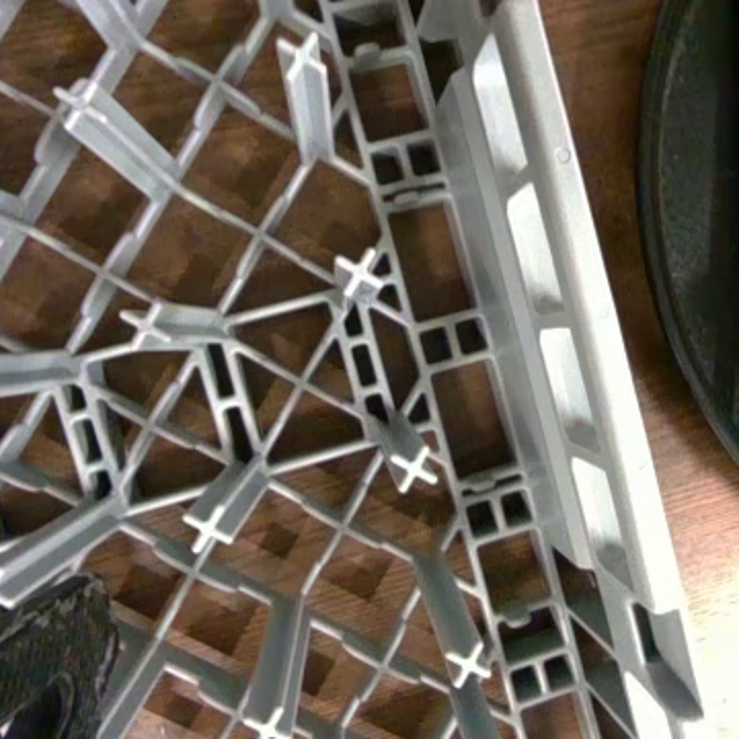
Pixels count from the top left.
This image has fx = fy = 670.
Lateral offset direction of the rack lattice @ (196,370) relative to the TCP: left or right? -> left
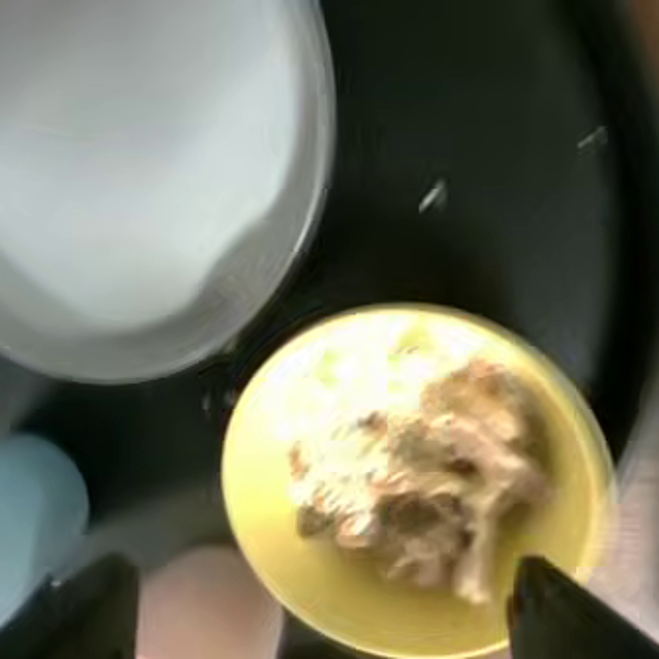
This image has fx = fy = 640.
Lateral offset direction of the bowl @ (571,490) relative to the TCP: left or right? -> right
